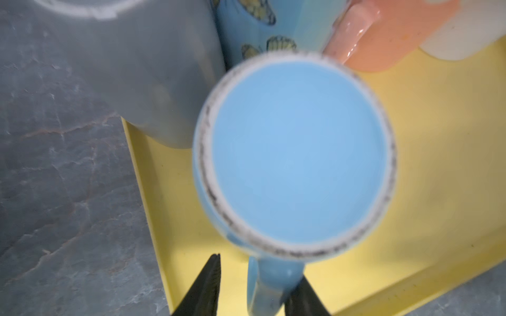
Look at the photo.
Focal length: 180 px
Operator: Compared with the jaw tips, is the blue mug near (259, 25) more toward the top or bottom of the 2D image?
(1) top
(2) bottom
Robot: 1
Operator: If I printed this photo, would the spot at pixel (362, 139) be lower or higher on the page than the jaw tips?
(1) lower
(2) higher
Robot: 2
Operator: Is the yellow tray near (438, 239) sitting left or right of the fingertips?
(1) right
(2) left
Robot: 1
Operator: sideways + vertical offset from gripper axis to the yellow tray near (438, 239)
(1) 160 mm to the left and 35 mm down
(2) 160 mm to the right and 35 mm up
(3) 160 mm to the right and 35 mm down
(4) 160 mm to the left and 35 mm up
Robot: 3
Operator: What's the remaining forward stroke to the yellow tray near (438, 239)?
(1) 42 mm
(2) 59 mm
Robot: 1
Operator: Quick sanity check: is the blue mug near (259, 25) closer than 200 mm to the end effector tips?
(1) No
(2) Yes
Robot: 2
